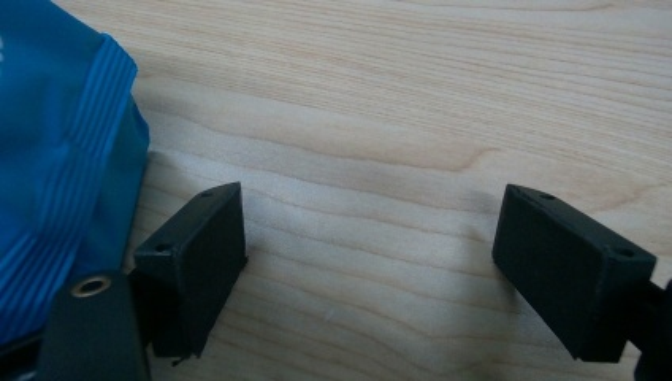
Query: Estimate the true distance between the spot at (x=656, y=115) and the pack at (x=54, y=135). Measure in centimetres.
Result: It comes to 18.4 centimetres.
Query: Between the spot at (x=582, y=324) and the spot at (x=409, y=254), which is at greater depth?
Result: The more distant is the spot at (x=409, y=254).
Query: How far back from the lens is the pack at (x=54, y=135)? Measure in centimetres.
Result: Maybe 6.5 centimetres.
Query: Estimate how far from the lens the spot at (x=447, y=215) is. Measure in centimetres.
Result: Around 10.9 centimetres.
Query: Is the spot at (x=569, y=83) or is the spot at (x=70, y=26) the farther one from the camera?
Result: The spot at (x=569, y=83) is further away.
